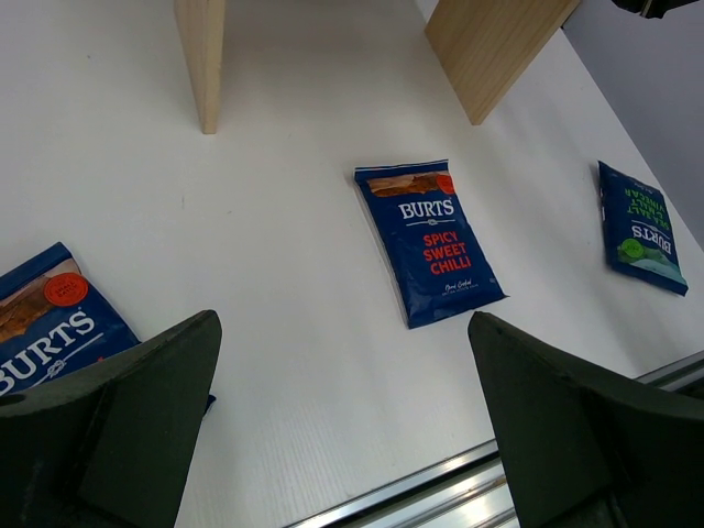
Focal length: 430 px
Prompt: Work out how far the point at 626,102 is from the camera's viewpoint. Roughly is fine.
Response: The depth is 0.83 meters.

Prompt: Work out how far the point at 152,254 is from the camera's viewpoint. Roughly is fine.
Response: The depth is 0.41 meters.

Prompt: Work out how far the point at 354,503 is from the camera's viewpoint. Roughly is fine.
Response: The depth is 0.37 meters.

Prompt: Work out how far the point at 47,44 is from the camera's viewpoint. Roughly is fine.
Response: The depth is 0.47 meters.

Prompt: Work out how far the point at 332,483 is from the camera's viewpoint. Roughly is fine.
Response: The depth is 0.37 meters.

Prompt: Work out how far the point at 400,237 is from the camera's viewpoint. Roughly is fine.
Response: The depth is 0.48 meters.

